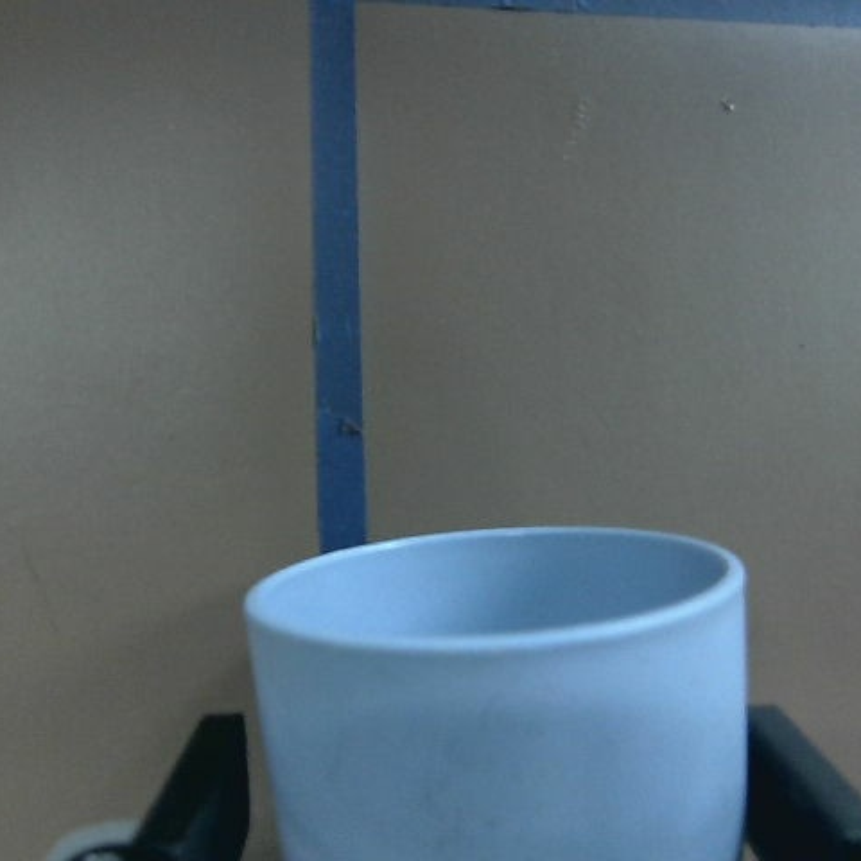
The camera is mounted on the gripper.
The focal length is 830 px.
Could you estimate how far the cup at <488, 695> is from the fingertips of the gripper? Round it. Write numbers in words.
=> five centimetres
